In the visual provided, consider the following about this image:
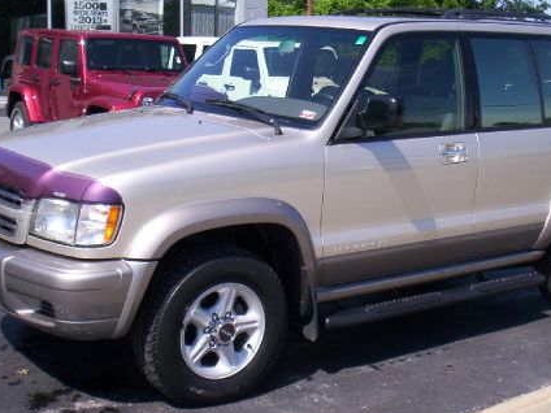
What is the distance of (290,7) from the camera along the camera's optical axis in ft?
118

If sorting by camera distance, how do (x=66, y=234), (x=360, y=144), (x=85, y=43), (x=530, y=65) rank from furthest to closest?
1. (x=85, y=43)
2. (x=530, y=65)
3. (x=360, y=144)
4. (x=66, y=234)

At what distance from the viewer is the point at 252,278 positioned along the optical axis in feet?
15.0

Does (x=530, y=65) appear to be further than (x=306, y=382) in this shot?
Yes

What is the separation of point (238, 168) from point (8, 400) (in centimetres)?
164

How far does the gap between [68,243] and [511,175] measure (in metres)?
2.87

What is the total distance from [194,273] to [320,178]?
2.83 ft

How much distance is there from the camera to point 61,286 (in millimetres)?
4077

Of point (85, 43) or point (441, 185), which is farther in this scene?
point (85, 43)

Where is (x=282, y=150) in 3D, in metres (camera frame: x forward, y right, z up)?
(4.65, 0.04, 0.29)

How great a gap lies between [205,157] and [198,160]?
5cm

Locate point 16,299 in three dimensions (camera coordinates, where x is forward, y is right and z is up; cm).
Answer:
(430, -121, -43)

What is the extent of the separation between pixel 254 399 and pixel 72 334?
109 centimetres

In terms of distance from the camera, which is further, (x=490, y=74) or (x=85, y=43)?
(x=85, y=43)

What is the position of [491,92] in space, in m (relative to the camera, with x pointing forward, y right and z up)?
(5.67, 1.35, 0.71)

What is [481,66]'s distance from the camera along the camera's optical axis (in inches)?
223

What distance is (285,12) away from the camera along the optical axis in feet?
112

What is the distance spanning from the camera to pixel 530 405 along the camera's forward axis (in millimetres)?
4513

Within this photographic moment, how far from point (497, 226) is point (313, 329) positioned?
155cm

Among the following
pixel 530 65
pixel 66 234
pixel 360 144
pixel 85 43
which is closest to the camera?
pixel 66 234

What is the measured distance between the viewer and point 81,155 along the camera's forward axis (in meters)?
4.44

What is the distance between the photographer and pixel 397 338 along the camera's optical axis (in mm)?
5922

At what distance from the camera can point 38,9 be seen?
18174mm
